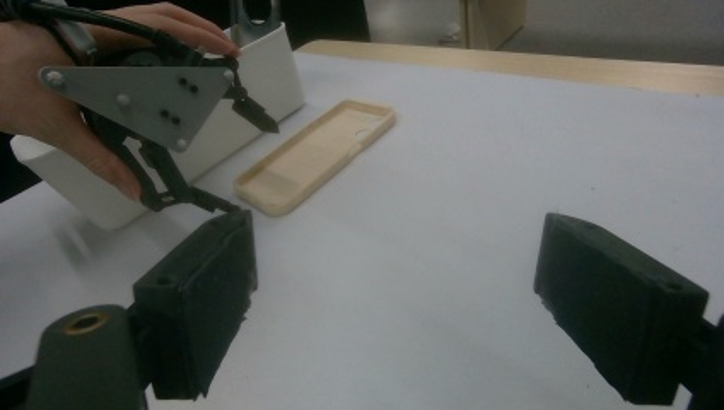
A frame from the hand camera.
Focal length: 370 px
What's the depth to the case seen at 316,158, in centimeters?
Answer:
36.9 cm
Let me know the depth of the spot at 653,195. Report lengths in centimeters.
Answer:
24.3 cm
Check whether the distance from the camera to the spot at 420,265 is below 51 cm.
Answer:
yes
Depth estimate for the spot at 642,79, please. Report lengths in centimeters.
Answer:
37.0 cm
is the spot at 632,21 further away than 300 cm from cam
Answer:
no
